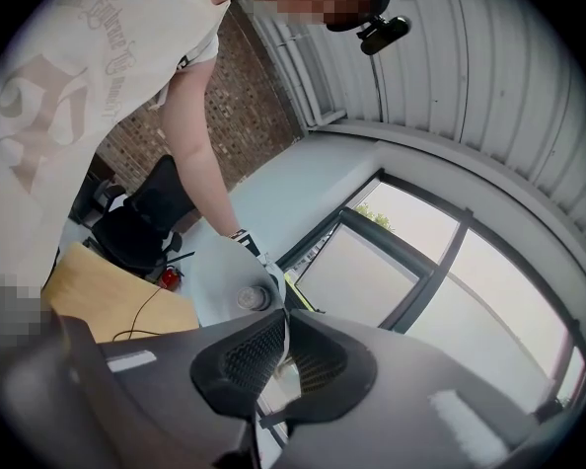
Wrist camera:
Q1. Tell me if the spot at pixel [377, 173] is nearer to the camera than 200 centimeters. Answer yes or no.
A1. Yes.

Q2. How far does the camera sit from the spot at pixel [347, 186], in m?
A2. 1.217 meters.

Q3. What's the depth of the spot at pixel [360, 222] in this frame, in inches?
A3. 44.8 inches.

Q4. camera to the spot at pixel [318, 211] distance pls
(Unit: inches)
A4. 46.5 inches.

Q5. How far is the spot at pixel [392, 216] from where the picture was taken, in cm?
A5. 117.9 centimeters.

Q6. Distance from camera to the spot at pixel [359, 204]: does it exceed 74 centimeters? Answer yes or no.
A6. Yes.

